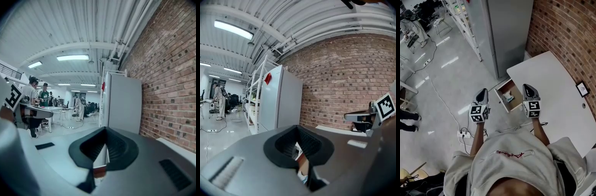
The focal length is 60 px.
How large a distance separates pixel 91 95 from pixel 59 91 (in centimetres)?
268.5

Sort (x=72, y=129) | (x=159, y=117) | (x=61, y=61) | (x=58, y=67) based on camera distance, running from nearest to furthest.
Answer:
(x=159, y=117)
(x=72, y=129)
(x=61, y=61)
(x=58, y=67)

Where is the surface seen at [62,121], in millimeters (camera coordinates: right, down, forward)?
(-1826, 1192, 2647)

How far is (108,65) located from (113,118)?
80.97 inches

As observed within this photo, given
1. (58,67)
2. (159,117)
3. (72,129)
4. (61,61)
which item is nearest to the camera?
(159,117)

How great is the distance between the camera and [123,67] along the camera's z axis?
1673 mm

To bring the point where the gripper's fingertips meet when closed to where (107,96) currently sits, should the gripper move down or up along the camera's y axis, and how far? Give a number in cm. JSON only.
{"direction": "up", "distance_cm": 7.5}

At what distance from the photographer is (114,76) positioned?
0.71 metres

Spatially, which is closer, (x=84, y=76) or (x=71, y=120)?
(x=71, y=120)

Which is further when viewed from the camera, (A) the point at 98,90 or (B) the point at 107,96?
(A) the point at 98,90

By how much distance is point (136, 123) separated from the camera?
2.166ft

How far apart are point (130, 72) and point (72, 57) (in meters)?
1.84

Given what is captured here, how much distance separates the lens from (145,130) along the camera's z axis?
0.58 metres

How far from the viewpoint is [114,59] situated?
1.60 meters

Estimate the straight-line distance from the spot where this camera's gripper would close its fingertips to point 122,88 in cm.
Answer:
69.3

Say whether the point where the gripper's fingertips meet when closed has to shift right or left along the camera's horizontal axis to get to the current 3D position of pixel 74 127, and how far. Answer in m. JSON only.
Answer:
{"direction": "left", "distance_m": 1.020}

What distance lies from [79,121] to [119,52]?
139.97 inches

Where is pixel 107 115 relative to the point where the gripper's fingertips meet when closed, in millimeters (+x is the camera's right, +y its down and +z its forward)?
(105, 162, 563)

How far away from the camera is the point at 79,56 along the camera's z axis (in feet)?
5.20

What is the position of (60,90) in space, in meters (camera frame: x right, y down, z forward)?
(-3.012, -0.557, 4.279)

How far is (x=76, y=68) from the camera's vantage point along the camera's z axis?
2.98 meters

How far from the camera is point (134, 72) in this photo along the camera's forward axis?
1000mm

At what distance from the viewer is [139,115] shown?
26.41 inches

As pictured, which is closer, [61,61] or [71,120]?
[61,61]

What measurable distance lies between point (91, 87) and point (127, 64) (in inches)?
117.33

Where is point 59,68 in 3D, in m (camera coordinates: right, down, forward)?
(-2.309, -1.716, 2.995)

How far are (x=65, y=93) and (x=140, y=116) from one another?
15.755 feet
